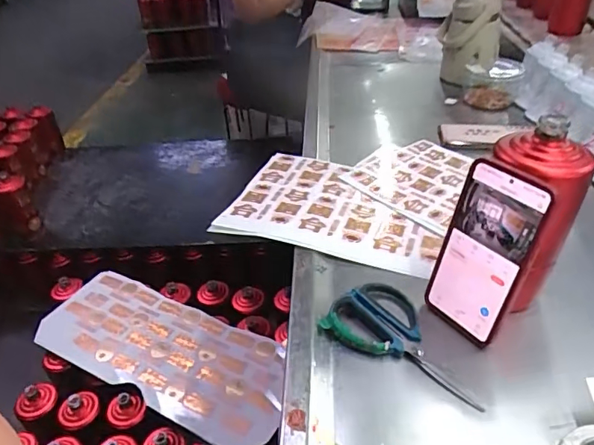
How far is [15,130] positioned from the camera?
1.480m

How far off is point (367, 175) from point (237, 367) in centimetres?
47.0

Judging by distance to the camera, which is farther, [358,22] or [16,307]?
[358,22]

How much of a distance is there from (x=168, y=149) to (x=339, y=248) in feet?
3.883

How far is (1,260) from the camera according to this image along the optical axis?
50.88 inches

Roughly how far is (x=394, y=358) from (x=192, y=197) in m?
1.038

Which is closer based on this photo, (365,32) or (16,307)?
(16,307)

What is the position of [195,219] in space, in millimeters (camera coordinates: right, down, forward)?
(-277, -9, 1315)

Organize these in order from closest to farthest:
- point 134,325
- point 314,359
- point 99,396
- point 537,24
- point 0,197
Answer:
1. point 314,359
2. point 99,396
3. point 134,325
4. point 0,197
5. point 537,24

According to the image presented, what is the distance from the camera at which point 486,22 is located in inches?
42.11

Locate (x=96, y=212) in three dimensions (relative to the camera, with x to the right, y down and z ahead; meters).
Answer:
(-0.588, -0.030, 1.411)

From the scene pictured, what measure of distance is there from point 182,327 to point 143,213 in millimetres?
481

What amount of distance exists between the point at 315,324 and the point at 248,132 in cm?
147.9

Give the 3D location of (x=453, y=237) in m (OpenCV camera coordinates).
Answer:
(0.152, 0.015, 0.482)

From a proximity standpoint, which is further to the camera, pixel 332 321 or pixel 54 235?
pixel 54 235

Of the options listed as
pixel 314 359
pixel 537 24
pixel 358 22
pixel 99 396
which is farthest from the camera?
pixel 358 22

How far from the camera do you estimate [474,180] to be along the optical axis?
0.454 metres

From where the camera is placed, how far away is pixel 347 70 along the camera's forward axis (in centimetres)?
116.7

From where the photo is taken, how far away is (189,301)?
114.7 cm

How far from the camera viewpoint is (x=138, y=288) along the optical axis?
44.61 inches

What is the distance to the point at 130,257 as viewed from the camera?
4.226 feet

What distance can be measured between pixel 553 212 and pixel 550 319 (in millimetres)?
151

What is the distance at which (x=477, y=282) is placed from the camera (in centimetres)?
46.7
